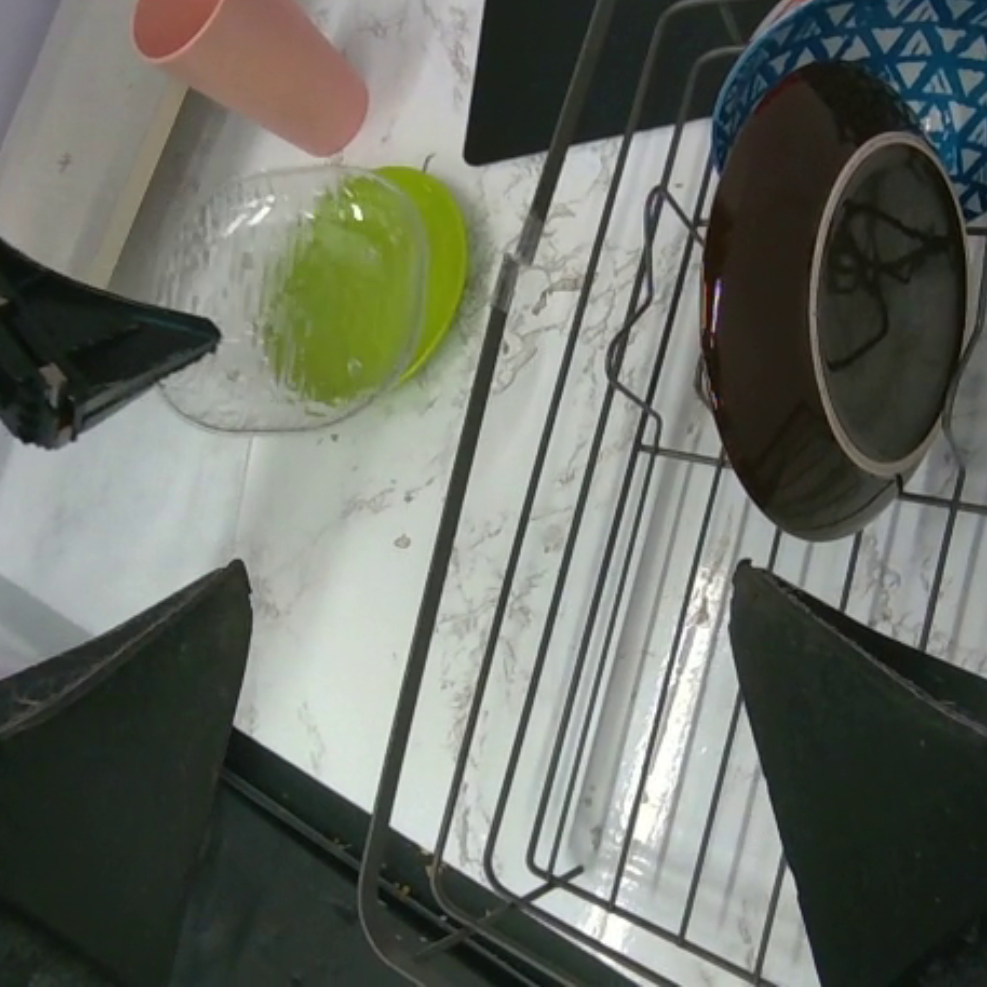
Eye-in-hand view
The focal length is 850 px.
The blue patterned bowl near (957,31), left or right of the fingertips, and how much? Reply in plain English.
Answer: Just about 0.169m right.
What's the approach distance from the fingertips to the dish rack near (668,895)? Reply in plain English.
Answer: Around 0.013m to go.
Determine the left-right offset of the dish rack from the fingertips. Reply in plain English.
Answer: Estimate: 0.074m right.
From the fingertips, how far forward (along the gripper axis) is the blue patterned bowl? Reply in plain English.
Answer: 0.235m.
